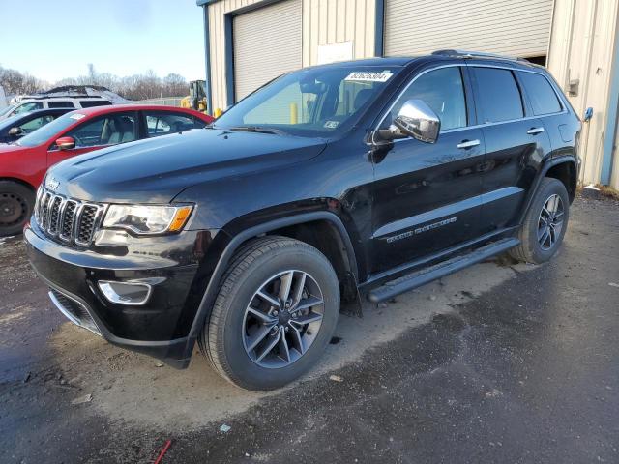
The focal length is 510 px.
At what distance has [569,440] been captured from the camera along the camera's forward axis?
244 cm

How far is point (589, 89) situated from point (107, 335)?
27.8 ft

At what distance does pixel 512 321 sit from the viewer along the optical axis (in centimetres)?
378

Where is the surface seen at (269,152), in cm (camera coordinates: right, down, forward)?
(-22, -44, 279)

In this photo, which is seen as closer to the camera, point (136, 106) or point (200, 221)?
point (200, 221)

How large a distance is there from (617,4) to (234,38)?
11811 millimetres

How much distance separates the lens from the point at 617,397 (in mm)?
2789

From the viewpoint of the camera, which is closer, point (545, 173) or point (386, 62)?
point (386, 62)

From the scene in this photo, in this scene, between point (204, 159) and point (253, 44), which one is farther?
point (253, 44)

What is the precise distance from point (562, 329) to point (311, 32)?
11454 millimetres

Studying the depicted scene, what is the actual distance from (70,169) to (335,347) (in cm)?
196

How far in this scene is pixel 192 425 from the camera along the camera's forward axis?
102 inches

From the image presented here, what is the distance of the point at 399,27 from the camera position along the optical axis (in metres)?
11.4

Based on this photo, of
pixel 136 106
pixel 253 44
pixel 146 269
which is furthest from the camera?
pixel 253 44

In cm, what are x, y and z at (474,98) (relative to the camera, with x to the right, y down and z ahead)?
(127, -103, 390)

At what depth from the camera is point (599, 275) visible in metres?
4.76

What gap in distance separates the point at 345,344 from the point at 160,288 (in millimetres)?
1520

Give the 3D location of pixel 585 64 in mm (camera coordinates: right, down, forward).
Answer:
(4464, -2713, 8172)

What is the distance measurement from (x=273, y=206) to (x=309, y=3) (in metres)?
12.1

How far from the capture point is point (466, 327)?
3680 mm

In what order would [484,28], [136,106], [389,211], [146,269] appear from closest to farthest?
1. [146,269]
2. [389,211]
3. [136,106]
4. [484,28]

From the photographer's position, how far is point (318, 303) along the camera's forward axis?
2.94 metres

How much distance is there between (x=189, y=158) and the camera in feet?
8.88
